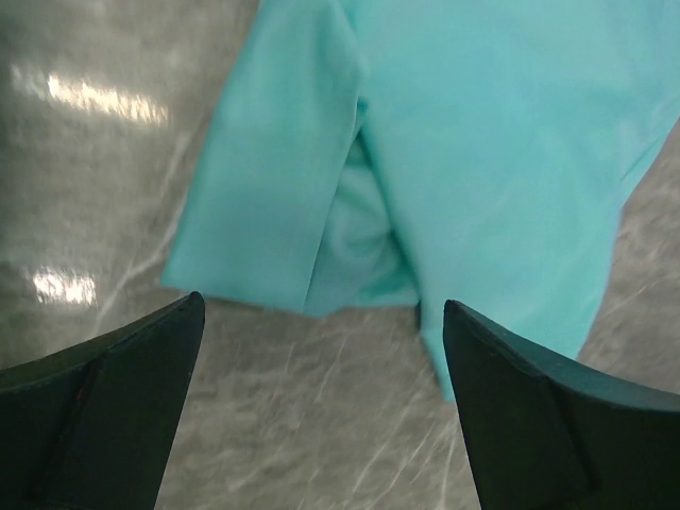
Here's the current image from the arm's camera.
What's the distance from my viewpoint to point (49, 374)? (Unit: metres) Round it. Roughly 0.08 metres.
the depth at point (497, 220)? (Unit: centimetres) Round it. Roughly 26 centimetres.
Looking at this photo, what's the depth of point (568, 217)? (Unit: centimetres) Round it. Roughly 29 centimetres.
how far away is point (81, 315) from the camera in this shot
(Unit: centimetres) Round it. Roughly 20 centimetres.
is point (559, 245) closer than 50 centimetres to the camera Yes.
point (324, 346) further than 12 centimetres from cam Yes.
